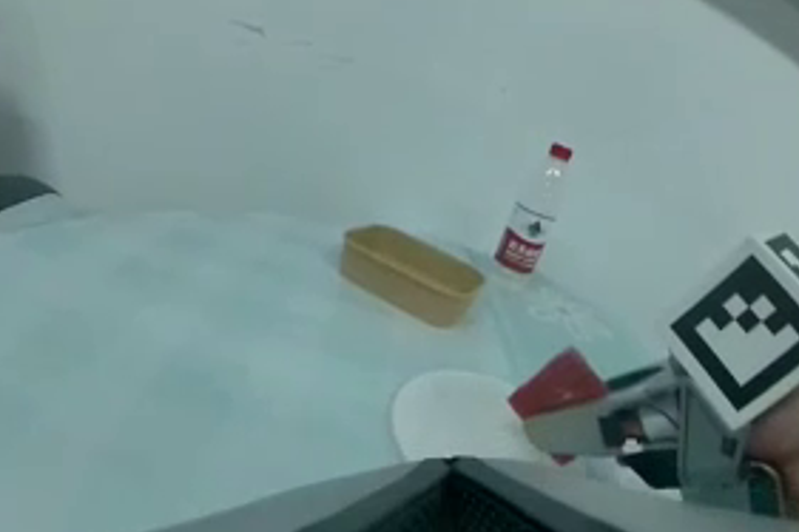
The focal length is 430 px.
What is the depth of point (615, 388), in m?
0.287
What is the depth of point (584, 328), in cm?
61.9
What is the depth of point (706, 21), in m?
0.631
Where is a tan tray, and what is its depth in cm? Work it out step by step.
Pixel: (416, 288)
Edges: (344, 242), (466, 303)
Size in pixels = √((466 − 344)² + (303 − 242)²) = 136 px
True size ≈ 15.0 cm
Distance from the camera = focal length × true size ÷ size in pixels = 430 × 15.0 ÷ 136 = 47.4 cm
